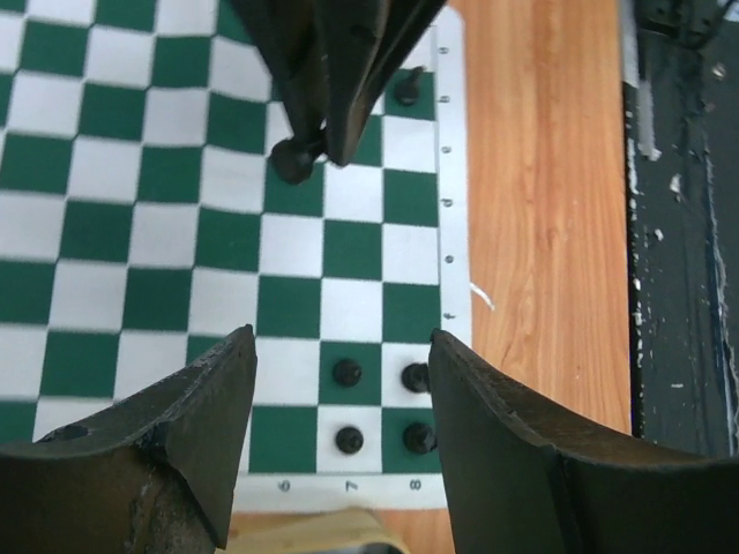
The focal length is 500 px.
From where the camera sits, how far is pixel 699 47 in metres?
0.40

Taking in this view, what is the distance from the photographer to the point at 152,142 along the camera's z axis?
291mm

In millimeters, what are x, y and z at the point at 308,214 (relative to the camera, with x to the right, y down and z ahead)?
(-37, -38, 303)

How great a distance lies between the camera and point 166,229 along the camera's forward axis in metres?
0.28

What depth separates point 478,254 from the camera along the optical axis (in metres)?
0.33

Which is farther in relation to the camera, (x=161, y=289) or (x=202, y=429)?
(x=161, y=289)

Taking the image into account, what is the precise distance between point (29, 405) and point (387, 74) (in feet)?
0.79

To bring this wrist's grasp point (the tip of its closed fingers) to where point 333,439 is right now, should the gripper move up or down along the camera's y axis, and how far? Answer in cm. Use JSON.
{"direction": "down", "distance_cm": 7.2}

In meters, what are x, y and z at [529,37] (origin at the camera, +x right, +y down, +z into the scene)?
(0.117, -0.176, 0.371)

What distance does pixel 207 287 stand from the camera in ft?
0.92

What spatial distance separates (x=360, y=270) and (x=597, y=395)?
172mm

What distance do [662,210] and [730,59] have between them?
0.495 ft

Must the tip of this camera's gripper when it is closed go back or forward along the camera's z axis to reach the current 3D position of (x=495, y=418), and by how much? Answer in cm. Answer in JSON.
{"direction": "back", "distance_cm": 6.3}

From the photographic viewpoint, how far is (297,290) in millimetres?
292

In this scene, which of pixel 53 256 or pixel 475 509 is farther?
pixel 53 256

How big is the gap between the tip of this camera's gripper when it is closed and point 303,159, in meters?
0.08

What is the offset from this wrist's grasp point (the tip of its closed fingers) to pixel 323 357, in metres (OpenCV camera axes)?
(-0.018, 0.027, 0.139)

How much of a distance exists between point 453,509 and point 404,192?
0.23 meters

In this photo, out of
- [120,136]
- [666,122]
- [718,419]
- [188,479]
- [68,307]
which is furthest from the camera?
[666,122]

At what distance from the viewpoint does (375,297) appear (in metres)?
0.30

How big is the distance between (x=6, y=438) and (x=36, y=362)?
0.04 meters

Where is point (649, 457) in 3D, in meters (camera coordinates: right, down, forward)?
(0.035, 0.023, 0.064)

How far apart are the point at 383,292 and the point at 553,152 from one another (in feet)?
0.53

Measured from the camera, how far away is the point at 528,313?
324mm

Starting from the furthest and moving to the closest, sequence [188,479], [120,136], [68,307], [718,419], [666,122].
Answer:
[666,122]
[718,419]
[120,136]
[68,307]
[188,479]

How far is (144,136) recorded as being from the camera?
29.0cm

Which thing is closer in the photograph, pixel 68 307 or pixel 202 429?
pixel 202 429
